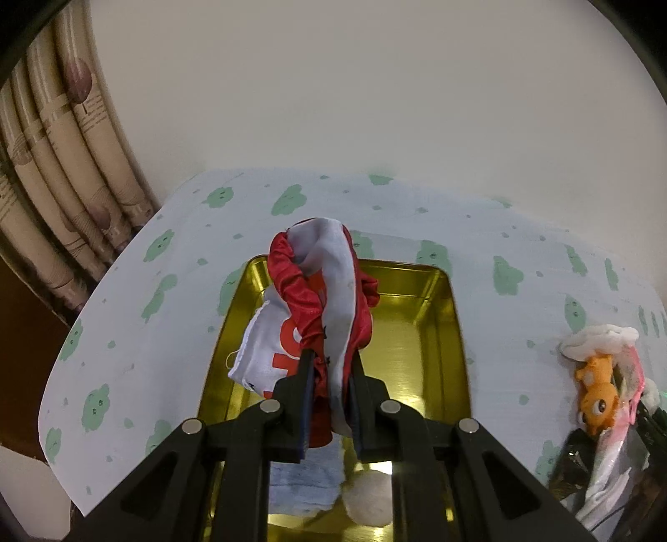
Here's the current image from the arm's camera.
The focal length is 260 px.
How far away from the viewer does the gold metal tray at 434,334 sit? Reply in plain English.

The camera is 21.7 centimeters from the gold metal tray at 434,334.

Quick one: how much further out is the spot at pixel 464,142 than the white fluffy ball at 369,498? Reply in plain English.

Depth difference is 17.7 centimeters.

the depth at the light blue towel at 304,484? Reply in plain English.

The camera is 12.2 centimeters from the light blue towel at 304,484.

Along the viewing direction, how far away is the spot at pixel 495,282? Reply in plain English.

It's 25.4 centimeters away.

In this picture, how far from the camera is the spot at pixel 361,148? Reply in plain English.

Somewhere near 35.5 centimeters.

